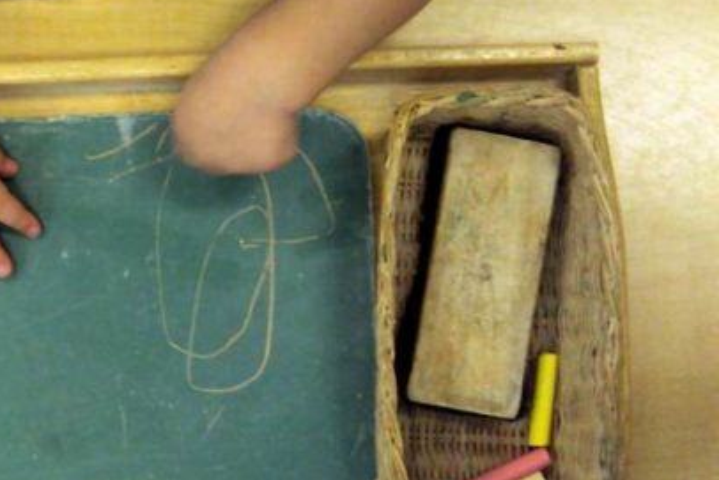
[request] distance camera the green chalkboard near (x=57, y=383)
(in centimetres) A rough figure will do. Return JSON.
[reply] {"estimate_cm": 82}
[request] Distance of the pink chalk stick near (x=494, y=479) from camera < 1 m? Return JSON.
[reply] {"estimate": true}
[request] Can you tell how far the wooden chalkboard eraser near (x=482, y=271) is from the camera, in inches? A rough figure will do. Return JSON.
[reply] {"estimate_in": 31}
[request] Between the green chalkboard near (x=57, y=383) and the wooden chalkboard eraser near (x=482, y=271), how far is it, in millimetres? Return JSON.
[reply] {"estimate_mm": 208}
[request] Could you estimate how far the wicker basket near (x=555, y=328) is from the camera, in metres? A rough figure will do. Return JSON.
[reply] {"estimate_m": 0.81}
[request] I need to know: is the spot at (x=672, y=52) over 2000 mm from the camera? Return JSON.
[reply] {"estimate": false}
